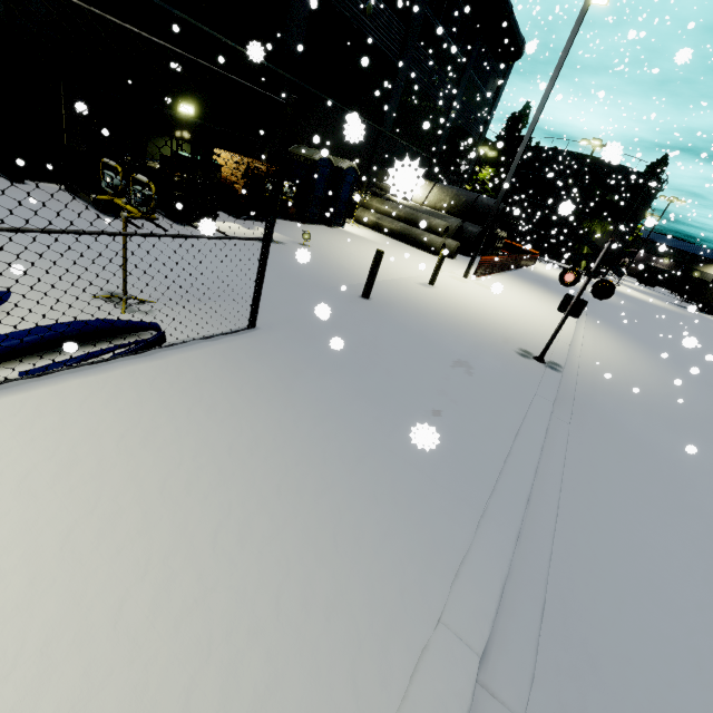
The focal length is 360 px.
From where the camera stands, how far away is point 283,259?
397 inches

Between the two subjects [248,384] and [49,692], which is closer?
[49,692]

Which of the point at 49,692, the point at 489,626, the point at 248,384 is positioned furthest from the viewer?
the point at 248,384

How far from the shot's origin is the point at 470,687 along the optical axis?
2.21m

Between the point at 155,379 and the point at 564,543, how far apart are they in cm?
481

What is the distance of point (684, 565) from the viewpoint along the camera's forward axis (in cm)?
418

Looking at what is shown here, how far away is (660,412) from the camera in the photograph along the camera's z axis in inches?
336

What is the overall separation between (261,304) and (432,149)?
2301 centimetres

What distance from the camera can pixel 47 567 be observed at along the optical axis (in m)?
2.14

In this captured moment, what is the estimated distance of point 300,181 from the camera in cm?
1546

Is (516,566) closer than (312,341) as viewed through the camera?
Yes

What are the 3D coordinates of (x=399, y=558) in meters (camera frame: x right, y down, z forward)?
(0.34, 1.62, 2.86)

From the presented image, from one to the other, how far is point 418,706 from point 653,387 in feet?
38.4

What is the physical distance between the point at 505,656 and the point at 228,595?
2.08m

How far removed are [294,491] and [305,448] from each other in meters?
0.56

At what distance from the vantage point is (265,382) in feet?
14.4

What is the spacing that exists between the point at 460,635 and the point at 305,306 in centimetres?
565

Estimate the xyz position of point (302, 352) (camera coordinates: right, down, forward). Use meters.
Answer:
(-0.81, -0.06, 5.34)

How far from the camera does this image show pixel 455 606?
2629 mm

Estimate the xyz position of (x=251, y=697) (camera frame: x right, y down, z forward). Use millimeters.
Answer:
(-562, 1823, 1903)

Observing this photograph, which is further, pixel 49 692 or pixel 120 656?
pixel 120 656

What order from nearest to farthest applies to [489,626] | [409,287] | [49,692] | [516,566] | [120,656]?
[49,692]
[120,656]
[489,626]
[516,566]
[409,287]

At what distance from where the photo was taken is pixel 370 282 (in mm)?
8398
